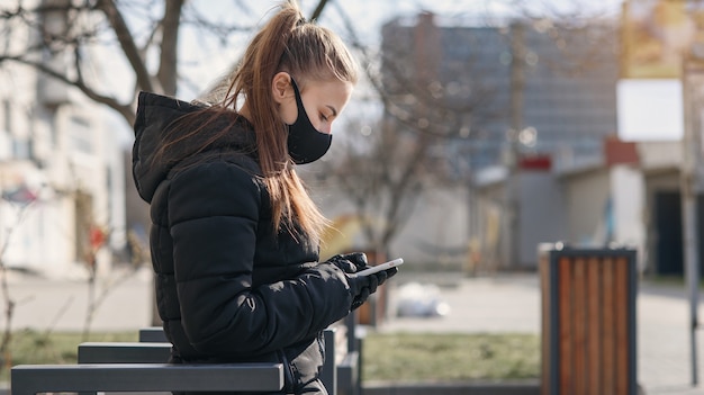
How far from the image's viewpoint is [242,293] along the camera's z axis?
3505 mm

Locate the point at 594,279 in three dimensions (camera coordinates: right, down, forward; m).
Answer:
(1.69, 0.57, 11.53)

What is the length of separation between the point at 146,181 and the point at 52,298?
115 feet

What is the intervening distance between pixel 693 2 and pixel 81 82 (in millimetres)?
5676

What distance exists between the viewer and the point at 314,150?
3.97 metres

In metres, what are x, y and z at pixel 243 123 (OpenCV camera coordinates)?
(-0.25, -0.17, 3.86)

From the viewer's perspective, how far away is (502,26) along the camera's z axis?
17.8 meters

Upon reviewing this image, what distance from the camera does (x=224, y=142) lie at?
3.73 metres

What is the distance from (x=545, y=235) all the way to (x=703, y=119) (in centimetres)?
5475

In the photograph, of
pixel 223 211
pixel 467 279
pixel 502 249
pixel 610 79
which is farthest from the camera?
pixel 502 249

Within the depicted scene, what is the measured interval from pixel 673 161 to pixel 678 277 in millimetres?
4635

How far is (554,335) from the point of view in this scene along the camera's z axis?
1159cm

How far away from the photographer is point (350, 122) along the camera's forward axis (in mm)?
51632

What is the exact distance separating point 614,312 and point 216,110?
26.3 ft

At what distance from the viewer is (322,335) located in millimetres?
4121

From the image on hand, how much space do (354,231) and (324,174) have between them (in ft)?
44.8

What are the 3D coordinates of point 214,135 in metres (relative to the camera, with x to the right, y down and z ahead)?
(-0.31, -0.14, 3.73)

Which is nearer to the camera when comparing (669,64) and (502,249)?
(669,64)

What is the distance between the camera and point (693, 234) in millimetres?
15272

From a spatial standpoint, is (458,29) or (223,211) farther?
(458,29)

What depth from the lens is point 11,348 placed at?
53.0 ft

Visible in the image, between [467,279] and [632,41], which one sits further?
[467,279]

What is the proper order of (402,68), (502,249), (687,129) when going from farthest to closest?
(502,249)
(402,68)
(687,129)
